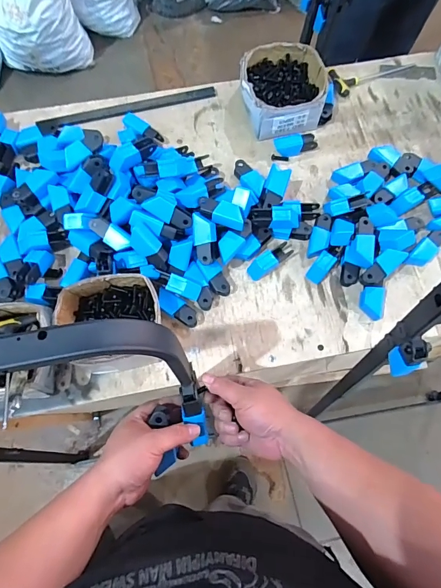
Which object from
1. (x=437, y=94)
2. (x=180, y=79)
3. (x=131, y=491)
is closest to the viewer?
(x=131, y=491)

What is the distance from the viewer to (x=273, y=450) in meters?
0.45

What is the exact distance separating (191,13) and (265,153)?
1.87 metres

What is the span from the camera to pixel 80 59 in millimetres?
1885

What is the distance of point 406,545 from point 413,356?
25.0 centimetres

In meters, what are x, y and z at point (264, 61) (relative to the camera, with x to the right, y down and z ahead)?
(0.093, -0.490, 0.789)

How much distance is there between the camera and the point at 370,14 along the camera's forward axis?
121.1 centimetres

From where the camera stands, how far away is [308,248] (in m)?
0.68

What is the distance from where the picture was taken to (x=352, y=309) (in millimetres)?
661

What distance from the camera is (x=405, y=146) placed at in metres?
0.79

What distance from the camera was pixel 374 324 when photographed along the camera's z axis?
25.79 inches

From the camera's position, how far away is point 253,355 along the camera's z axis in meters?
0.63

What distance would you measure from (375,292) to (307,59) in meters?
0.52

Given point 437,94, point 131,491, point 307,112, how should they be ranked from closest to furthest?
1. point 131,491
2. point 307,112
3. point 437,94

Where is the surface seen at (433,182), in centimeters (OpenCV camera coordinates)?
(40.7, -21.4, 71.5)

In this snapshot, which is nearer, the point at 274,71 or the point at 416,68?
the point at 274,71

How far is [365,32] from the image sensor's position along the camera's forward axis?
49.38 inches

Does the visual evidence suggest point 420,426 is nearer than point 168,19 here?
Yes

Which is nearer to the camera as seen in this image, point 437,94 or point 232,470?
point 437,94

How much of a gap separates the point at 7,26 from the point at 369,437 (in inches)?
87.15

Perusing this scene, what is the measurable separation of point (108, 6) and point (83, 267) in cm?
188.6

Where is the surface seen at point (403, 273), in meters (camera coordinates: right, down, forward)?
(0.337, -0.038, 0.688)

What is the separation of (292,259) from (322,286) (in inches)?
2.95
